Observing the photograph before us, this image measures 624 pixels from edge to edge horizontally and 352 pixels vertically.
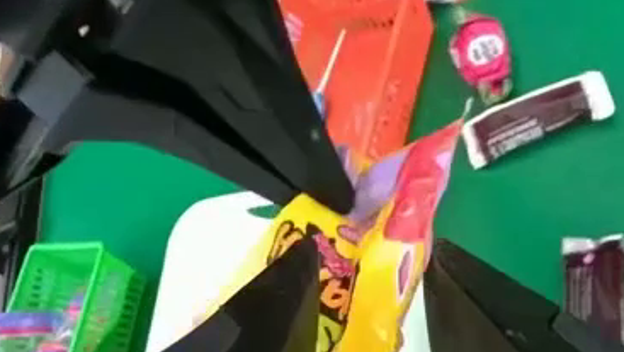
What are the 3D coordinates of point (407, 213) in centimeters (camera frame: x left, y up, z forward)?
(-2.2, -0.9, 13.1)

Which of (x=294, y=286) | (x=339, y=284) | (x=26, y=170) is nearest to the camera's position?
(x=294, y=286)

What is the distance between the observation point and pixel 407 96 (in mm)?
348

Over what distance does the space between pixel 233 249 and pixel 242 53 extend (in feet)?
0.69

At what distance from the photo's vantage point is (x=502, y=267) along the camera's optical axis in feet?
0.94

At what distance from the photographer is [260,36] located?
0.485 ft

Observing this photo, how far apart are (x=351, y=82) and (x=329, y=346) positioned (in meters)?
0.29

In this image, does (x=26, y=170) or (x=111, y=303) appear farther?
(x=111, y=303)

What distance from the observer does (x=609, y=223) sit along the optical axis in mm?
264

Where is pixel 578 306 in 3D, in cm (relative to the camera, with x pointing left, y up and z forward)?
(-12.0, -5.9, 24.7)

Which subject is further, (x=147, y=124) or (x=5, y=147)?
(x=5, y=147)

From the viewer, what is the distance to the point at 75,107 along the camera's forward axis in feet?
0.45

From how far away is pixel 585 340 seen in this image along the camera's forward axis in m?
0.07

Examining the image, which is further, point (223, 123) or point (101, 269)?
point (101, 269)

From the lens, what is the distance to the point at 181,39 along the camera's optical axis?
0.13 m

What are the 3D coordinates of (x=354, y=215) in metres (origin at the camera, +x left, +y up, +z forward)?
(-0.012, -0.011, 0.152)

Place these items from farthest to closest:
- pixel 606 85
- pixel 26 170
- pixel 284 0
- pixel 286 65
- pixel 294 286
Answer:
1. pixel 284 0
2. pixel 606 85
3. pixel 26 170
4. pixel 286 65
5. pixel 294 286

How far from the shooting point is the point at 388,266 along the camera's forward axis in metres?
0.13

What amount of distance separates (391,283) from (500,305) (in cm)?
4.9

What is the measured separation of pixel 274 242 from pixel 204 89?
0.142 ft

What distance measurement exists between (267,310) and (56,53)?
0.313ft

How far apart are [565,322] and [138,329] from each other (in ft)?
1.35

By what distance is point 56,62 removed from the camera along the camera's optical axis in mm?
135
